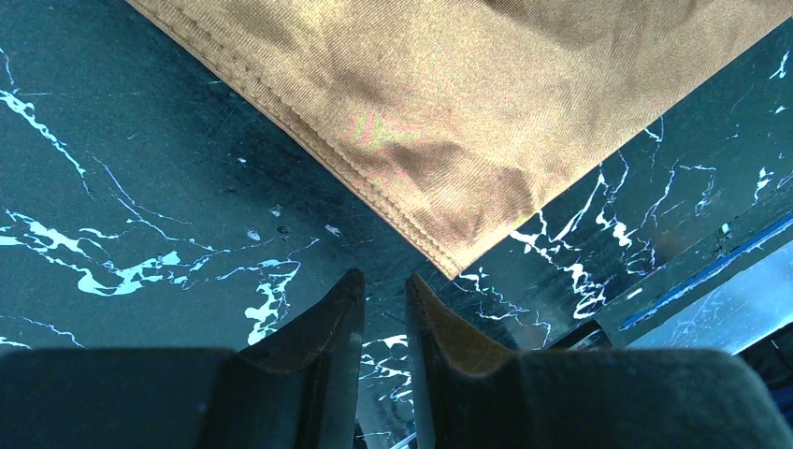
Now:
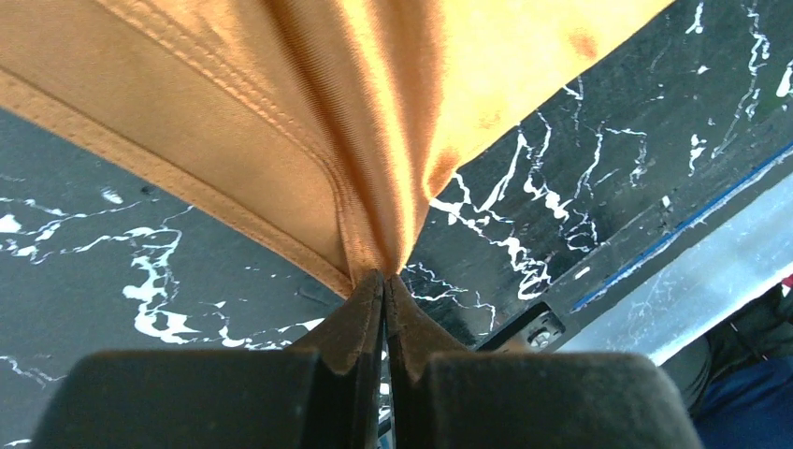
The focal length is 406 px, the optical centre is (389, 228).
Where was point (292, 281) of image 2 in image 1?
[382, 303]
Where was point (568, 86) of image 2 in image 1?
[649, 129]
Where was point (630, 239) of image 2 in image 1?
[685, 263]
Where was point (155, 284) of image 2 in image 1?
[271, 306]
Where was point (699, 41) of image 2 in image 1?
[780, 85]
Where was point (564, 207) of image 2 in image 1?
[629, 235]
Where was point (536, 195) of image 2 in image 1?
[605, 225]
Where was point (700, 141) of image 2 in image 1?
[768, 173]
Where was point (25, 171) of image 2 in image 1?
[194, 216]
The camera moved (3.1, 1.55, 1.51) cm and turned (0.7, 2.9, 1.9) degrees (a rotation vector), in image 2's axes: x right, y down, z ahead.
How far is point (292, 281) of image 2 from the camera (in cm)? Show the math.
Same point in image 1: (382, 303)
Lens distortion: small
With the camera's turn undone = (382, 303) rotated by (-0.7, -2.9, -1.9) degrees = (364, 309)
Shift in x = 364 - 292 = 72 px
Pixels from centre = 364 - 389 = -25 px
Depth = (focal length * move right - pixels from centre * move ahead) / shift = (406 * 3.1 - (-25) * 1.51) / 72 = (1258.6 - (-37.75)) / 72 = 1296.35 / 72 = 18.0 cm
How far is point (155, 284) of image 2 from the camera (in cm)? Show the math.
Same point in image 1: (271, 306)
Lens distortion: small
With the camera's turn undone = (271, 306) rotated by (-0.7, -2.9, -1.9) degrees = (251, 317)
Shift in x = 251 - 155 = 96 px
Pixels from centre = 251 - 389 = -138 px
Depth = (focal length * move right - pixels from centre * move ahead) / shift = (406 * 3.1 - (-138) * 1.51) / 96 = (1258.6 - (-208.38)) / 96 = 1466.98 / 96 = 15.3 cm
